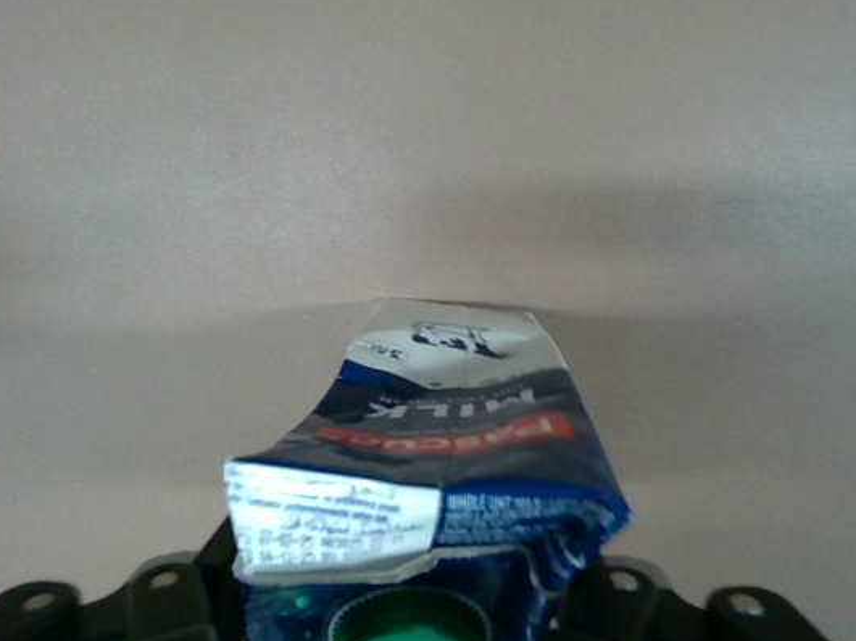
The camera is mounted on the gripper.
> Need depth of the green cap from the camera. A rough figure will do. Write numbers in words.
eleven centimetres
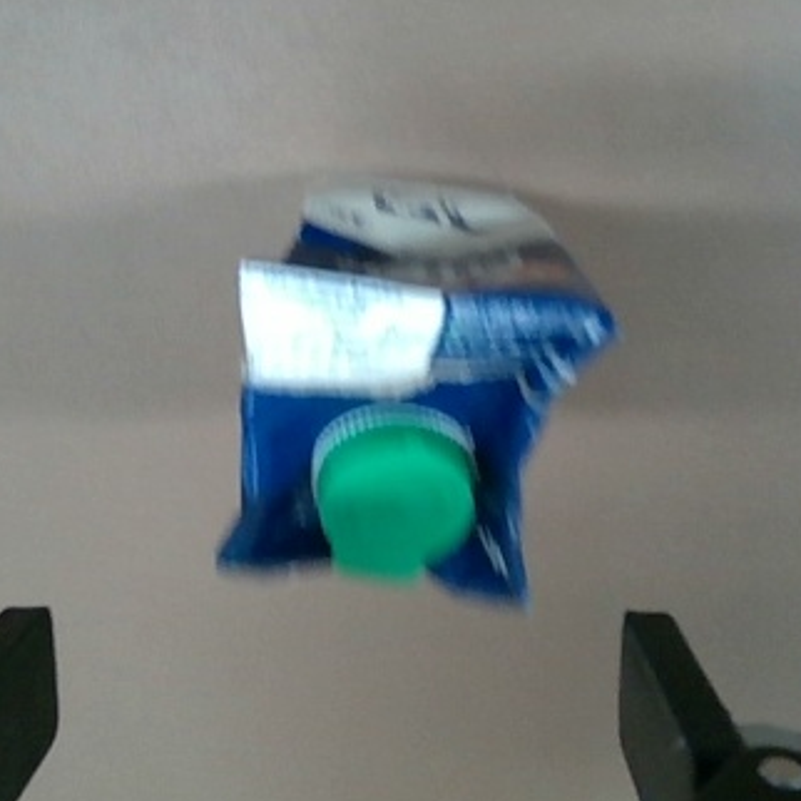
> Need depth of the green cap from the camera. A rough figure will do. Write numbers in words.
eighteen centimetres
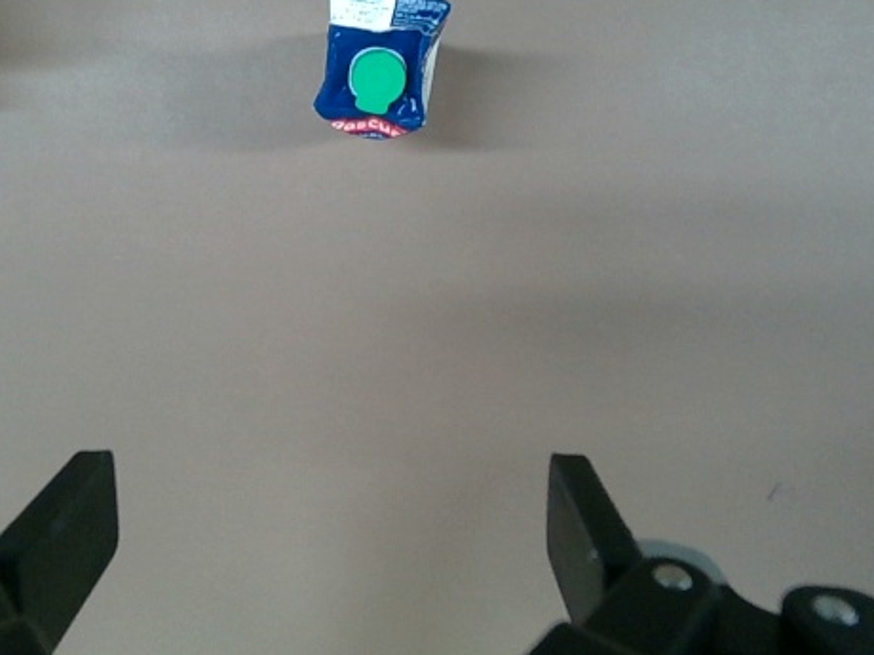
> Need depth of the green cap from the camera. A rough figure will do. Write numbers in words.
forty-one centimetres
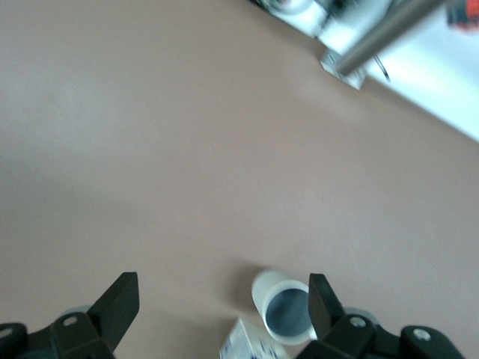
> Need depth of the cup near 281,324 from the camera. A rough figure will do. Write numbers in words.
forty-four centimetres
